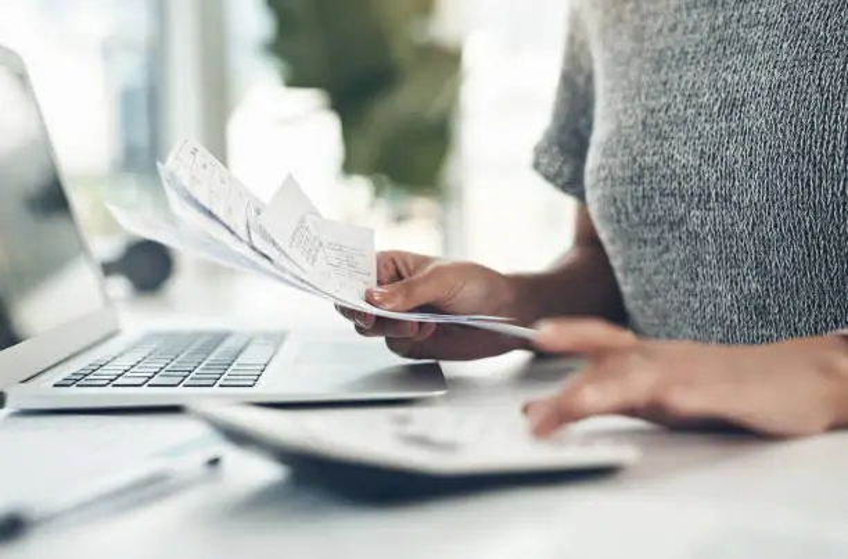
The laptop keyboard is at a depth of 0.86 m.
